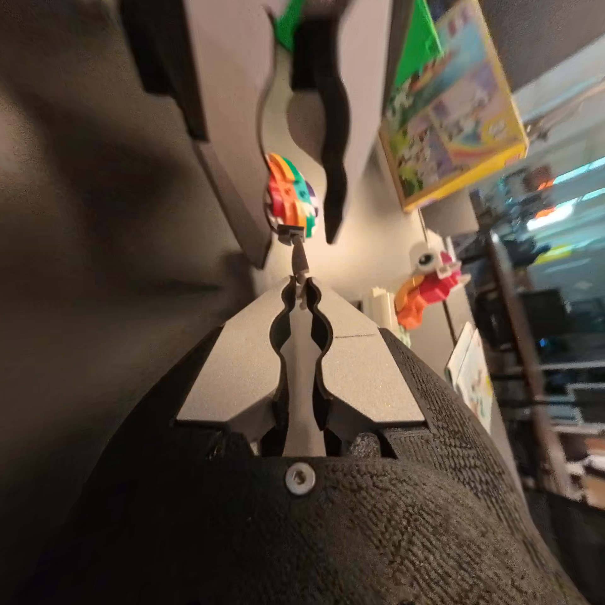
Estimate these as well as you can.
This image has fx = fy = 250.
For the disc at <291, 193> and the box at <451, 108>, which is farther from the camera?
The box.
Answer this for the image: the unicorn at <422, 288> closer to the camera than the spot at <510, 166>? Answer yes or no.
Yes.
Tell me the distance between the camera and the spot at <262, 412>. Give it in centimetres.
6.9 cm.
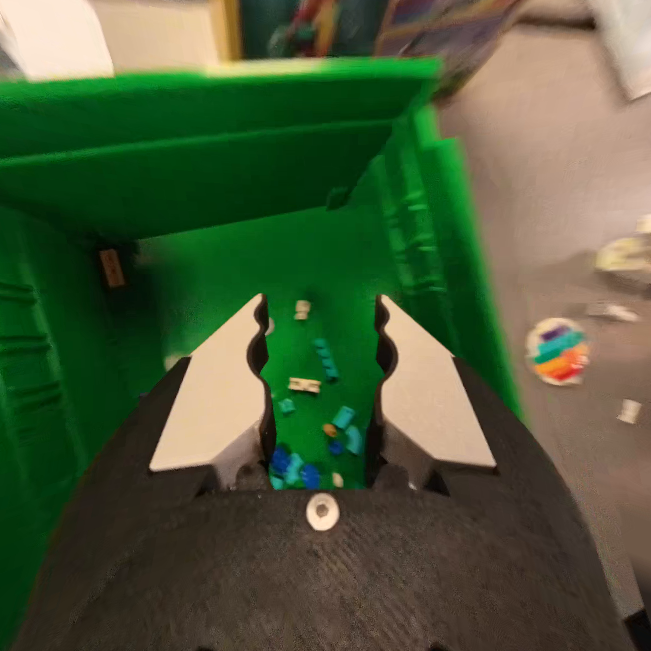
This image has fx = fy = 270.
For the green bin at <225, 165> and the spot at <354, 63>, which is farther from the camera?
The green bin at <225, 165>.
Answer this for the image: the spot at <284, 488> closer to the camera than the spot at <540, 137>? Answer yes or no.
Yes.
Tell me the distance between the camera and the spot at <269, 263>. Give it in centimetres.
20.4 cm.
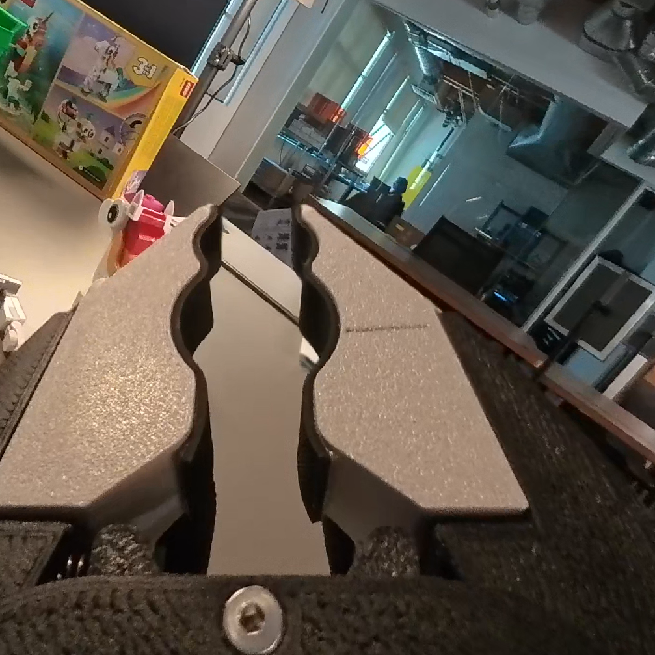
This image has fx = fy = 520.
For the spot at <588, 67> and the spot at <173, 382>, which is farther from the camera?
The spot at <588, 67>.
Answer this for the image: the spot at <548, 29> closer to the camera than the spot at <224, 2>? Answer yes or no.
No.
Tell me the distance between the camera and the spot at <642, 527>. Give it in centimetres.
7.1 cm.
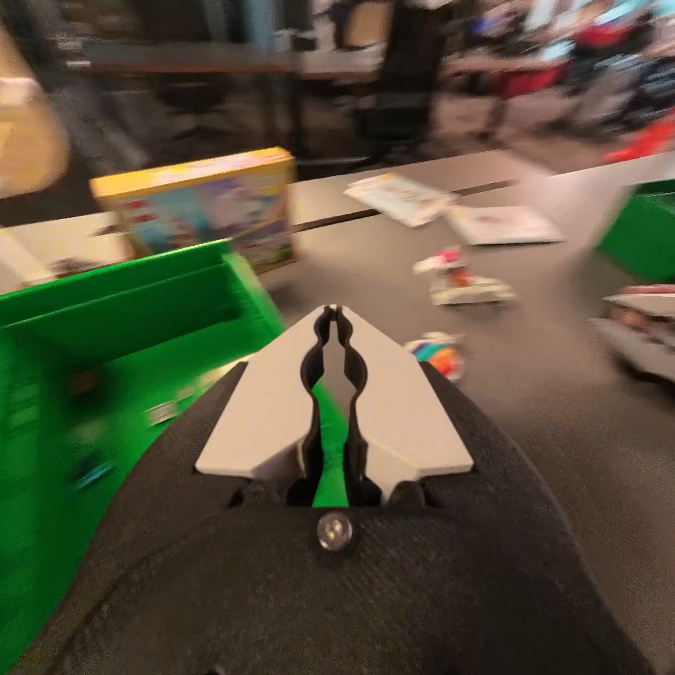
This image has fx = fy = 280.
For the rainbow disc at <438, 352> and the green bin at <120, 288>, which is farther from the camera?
The rainbow disc.
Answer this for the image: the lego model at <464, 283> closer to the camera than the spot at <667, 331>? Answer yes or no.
No.
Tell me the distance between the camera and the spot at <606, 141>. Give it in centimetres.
334.3 cm.
